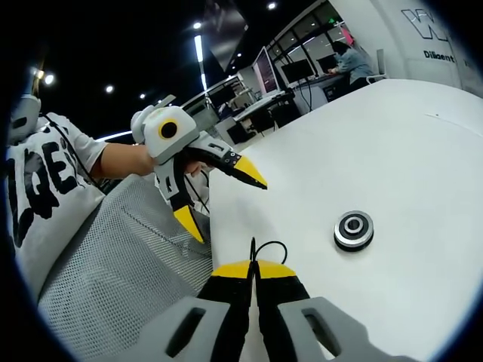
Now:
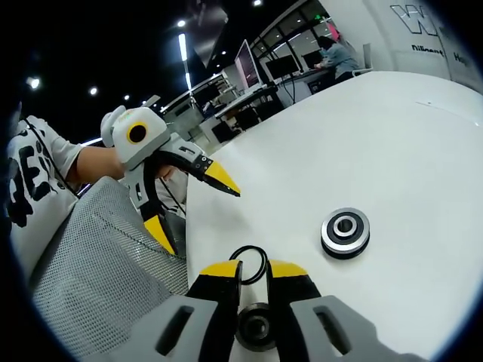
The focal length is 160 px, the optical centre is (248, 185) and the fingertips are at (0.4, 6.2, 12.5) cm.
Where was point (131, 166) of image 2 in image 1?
[161, 160]
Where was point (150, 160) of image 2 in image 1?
[179, 156]
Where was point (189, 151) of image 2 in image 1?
[217, 147]
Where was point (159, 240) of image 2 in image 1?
[189, 229]
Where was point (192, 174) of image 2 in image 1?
[221, 169]
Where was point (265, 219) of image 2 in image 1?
[285, 217]
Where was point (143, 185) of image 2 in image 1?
[173, 178]
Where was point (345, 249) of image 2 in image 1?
[353, 243]
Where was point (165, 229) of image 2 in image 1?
[195, 219]
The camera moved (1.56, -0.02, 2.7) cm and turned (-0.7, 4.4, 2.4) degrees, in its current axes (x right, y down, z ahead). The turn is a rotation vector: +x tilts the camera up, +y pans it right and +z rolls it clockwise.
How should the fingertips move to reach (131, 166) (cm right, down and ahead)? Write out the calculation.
Match in image 1: (161, 160)
Lens distortion: too large to triangulate
Depth by eye ≈ 16.6 cm
Right of the camera ≈ -15.3 cm
Down from the camera ≈ -2.5 cm
Offset = (right, down, depth) - fingertips = (-15.3, -2.5, 16.6) - (0.4, 6.2, 12.5) = (-15.7, -8.7, 4.1) cm
Would the fingertips close on that exact spot? no
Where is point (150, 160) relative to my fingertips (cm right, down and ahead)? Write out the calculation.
Match in image 1: (179, 156)
Lens distortion: too large to triangulate
Depth by eye ≈ 18.8 cm
Right of the camera ≈ -13.5 cm
Down from the camera ≈ -3.4 cm
Offset = (right, down, depth) - fingertips = (-13.5, -3.4, 18.8) - (0.4, 6.2, 12.5) = (-13.9, -9.6, 6.3) cm
Would the fingertips close on that exact spot? no
